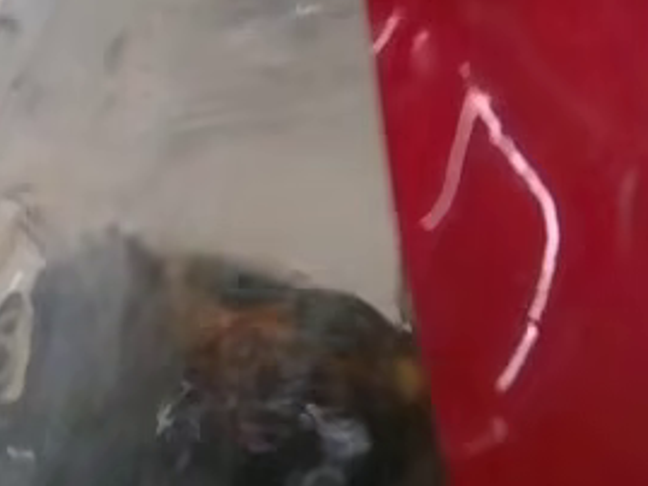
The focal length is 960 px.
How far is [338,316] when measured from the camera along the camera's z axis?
142 millimetres

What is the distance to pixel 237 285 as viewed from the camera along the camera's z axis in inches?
5.77

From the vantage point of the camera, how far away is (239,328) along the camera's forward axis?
0.421 feet

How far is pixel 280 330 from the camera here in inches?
5.08

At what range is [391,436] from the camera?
87mm

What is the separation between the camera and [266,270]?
153 millimetres
